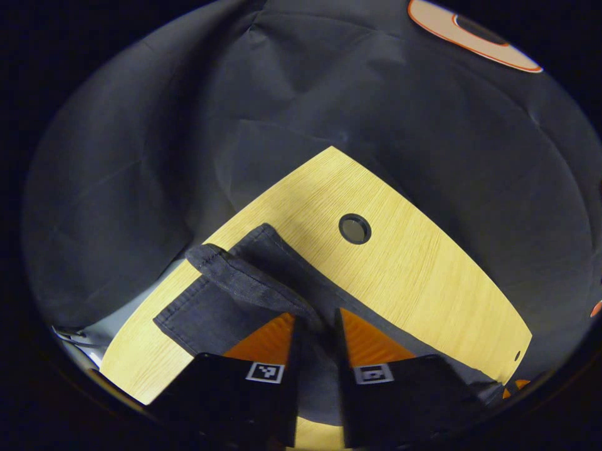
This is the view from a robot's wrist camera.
<question>Find the distance between the cuffs at <213, 300> and the camera.
A) 20.3 centimetres
B) 40.3 centimetres</question>
<answer>A)</answer>
<question>Report the depth value at the light wooden table at <420, 276>.
A) 28.8 centimetres
B) 57.2 centimetres</question>
<answer>A)</answer>
<question>What is the Euclidean distance between the cuffs at <213, 300> and the light wooden table at <420, 276>?
A) 129.1 centimetres
B) 64.0 centimetres
C) 31.8 centimetres
D) 15.8 centimetres</question>
<answer>C)</answer>
